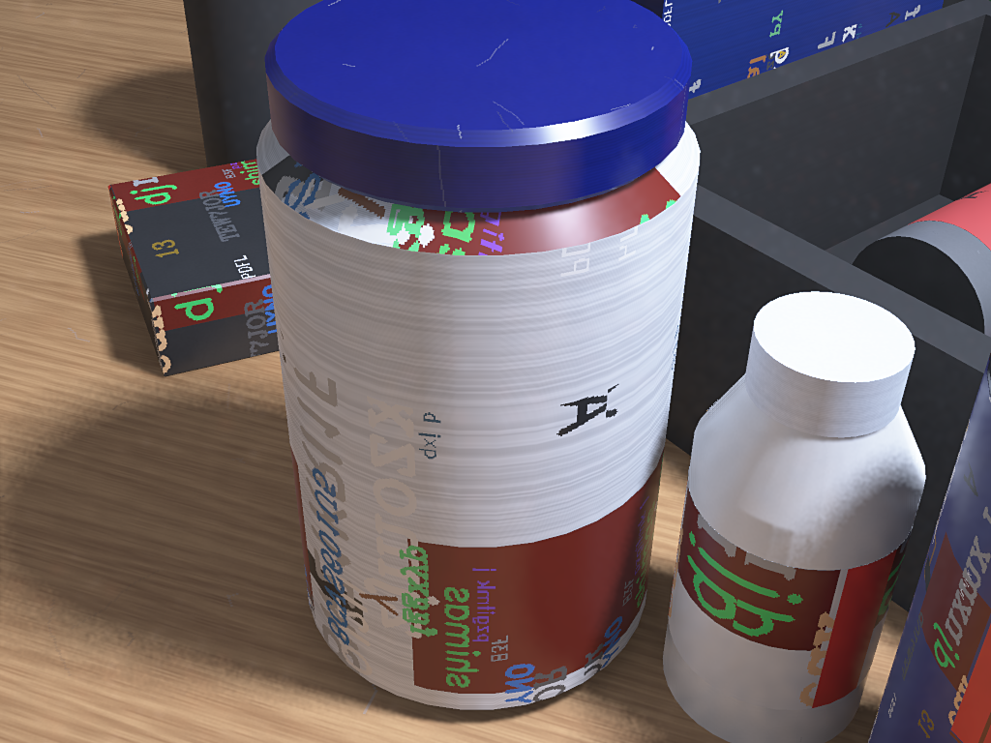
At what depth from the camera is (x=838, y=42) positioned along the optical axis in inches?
18.23

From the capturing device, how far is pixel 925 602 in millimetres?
211

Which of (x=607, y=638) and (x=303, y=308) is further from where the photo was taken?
(x=607, y=638)

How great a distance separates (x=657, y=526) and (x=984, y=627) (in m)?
0.141

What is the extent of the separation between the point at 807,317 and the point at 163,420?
0.205 meters

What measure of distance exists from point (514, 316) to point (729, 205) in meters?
0.127

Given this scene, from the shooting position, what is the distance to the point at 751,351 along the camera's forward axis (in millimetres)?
235

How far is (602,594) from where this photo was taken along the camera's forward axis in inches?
10.42

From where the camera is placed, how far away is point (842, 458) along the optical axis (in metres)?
0.229

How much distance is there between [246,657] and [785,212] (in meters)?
0.233

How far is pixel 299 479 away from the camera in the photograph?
0.864ft

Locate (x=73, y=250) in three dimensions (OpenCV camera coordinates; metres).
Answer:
(-0.153, -0.044, 0.440)

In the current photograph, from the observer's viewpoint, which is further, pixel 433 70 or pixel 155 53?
pixel 155 53

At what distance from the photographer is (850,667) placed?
25.9 cm

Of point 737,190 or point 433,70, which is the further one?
point 737,190

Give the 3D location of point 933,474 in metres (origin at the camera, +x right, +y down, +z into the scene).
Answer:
(0.101, 0.024, 0.282)

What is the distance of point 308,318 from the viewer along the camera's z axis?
0.740 feet
